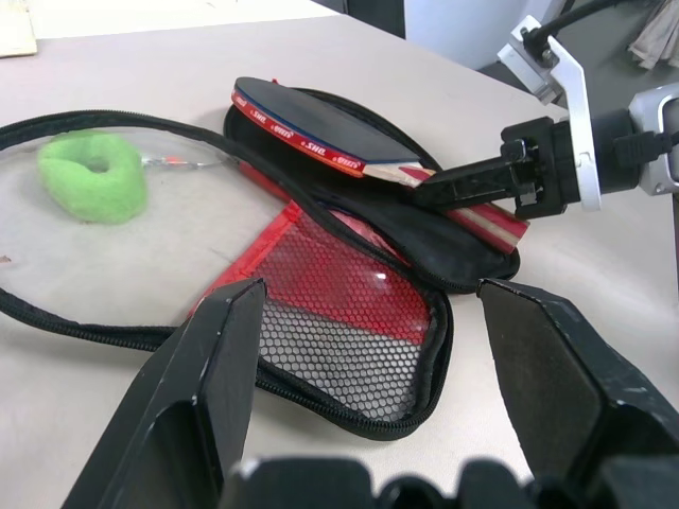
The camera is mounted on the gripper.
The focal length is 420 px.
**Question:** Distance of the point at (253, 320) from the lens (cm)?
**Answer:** 9.1 centimetres

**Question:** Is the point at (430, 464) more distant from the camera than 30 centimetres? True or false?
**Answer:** false

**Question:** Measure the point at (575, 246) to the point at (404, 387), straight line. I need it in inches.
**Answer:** 9.4 inches

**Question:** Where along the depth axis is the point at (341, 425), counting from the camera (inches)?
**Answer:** 6.6 inches

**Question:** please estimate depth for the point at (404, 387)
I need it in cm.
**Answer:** 19.3 centimetres

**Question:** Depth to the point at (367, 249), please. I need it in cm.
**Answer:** 25.5 centimetres

